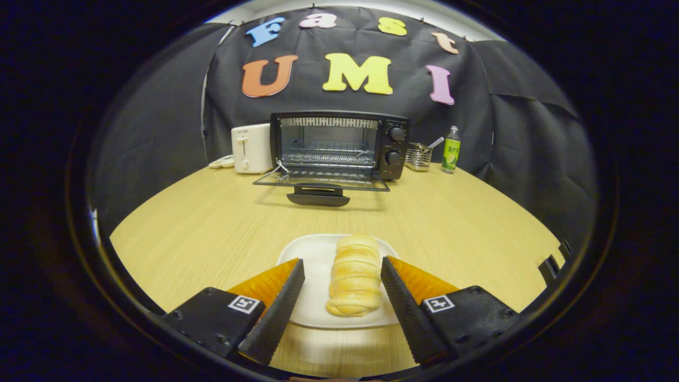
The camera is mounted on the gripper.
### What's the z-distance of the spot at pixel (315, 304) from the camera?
The spot at pixel (315, 304) sits about 5.3 inches away.

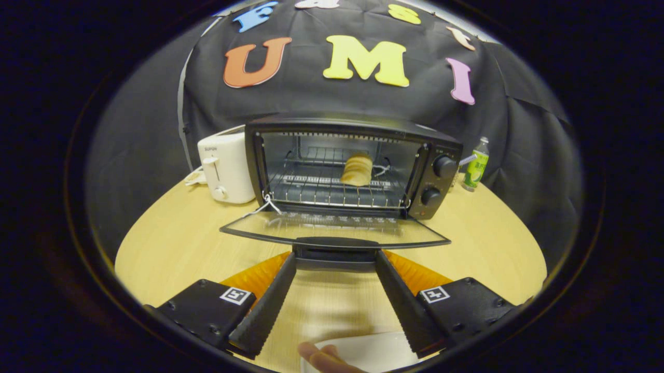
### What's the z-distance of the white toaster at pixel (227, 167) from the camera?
The white toaster at pixel (227, 167) sits about 10.5 inches away.

